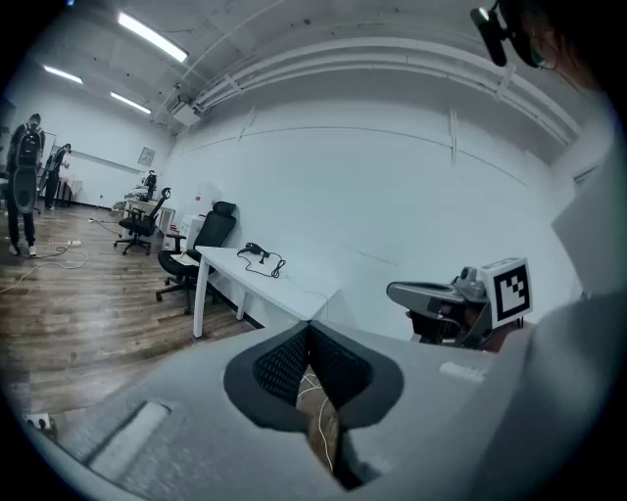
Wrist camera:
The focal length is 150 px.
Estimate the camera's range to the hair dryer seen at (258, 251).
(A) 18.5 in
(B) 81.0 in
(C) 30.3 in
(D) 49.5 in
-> D
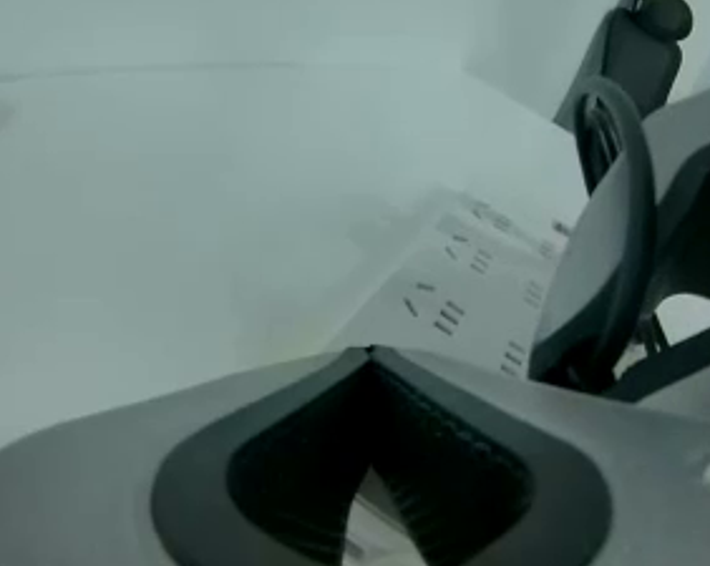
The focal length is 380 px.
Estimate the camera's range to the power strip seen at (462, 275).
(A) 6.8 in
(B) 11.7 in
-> A
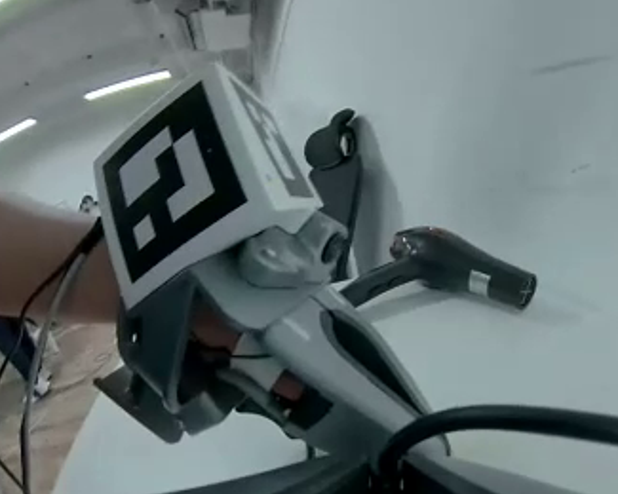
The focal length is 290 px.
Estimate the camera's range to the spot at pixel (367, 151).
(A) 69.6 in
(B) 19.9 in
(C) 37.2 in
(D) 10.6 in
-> C
